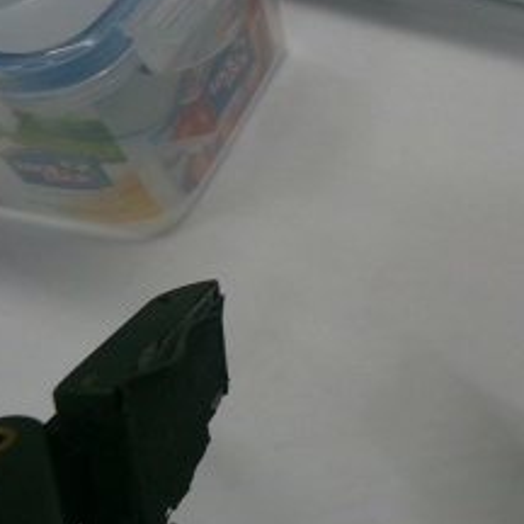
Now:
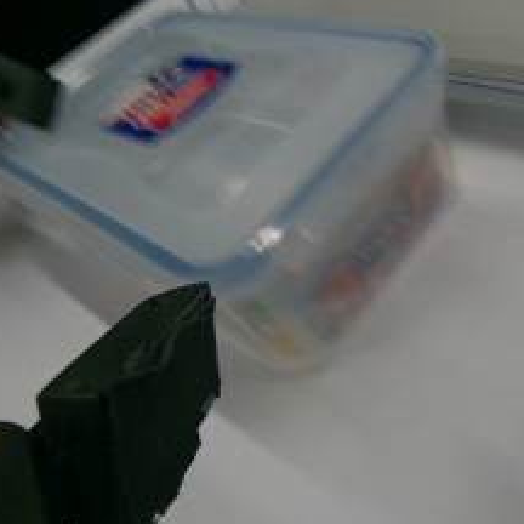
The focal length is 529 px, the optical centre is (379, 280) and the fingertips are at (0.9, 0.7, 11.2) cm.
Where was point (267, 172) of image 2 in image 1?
out of view
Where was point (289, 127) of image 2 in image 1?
out of view
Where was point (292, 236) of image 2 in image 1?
[146, 20]
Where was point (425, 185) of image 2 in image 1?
[260, 27]
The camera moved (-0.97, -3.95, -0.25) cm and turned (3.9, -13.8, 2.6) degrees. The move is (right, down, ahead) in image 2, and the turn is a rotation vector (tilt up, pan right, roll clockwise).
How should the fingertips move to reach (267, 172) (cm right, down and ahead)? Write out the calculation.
Match in image 1: out of view, so can't triangulate
Depth ≈ 16.6 cm
Right of the camera = (x - centre x) × depth / focal length = (267 - 379) × 16.6 / 529 = -3.5 cm
Down from the camera = (y - centre y) × depth / focal length = (172 - 280) × 16.6 / 529 = -3.4 cm
From the fingertips = (right, down, depth) - fingertips = (-3.5, -3.4, 16.6) - (0.9, 0.7, 11.2) = (-4.4, -4.1, 5.4) cm
Between the fingers? no
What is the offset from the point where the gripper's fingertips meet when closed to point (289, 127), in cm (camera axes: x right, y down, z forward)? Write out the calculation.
Match in image 1: out of view, so can't triangulate
Depth ≈ 17.6 cm
Right of the camera = (x - centre x) × depth / focal length = (289 - 379) × 17.6 / 529 = -3.0 cm
Down from the camera = (y - centre y) × depth / focal length = (127 - 280) × 17.6 / 529 = -5.1 cm
From the fingertips = (right, down, depth) - fingertips = (-3.0, -5.1, 17.6) - (0.9, 0.7, 11.2) = (-3.9, -5.8, 6.4) cm
Between the fingers? no
